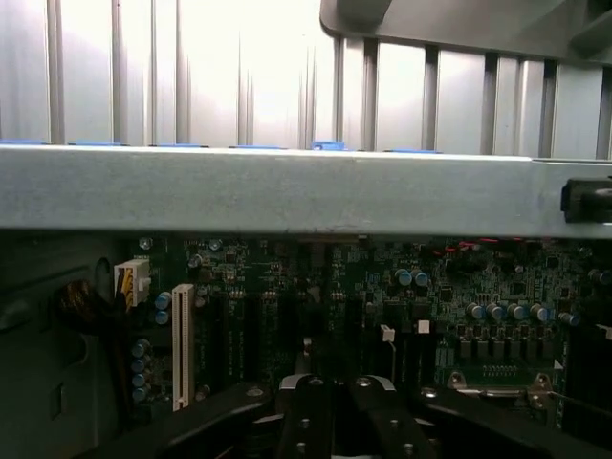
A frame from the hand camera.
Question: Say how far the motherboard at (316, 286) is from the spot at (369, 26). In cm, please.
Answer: 16.4

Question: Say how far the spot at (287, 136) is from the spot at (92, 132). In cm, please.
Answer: 12.1

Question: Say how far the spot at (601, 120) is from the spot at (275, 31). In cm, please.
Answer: 22.1

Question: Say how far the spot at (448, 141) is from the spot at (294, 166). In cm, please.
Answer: 19.8

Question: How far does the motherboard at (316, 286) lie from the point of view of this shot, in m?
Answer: 0.230

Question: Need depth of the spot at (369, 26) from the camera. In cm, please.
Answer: 23.1

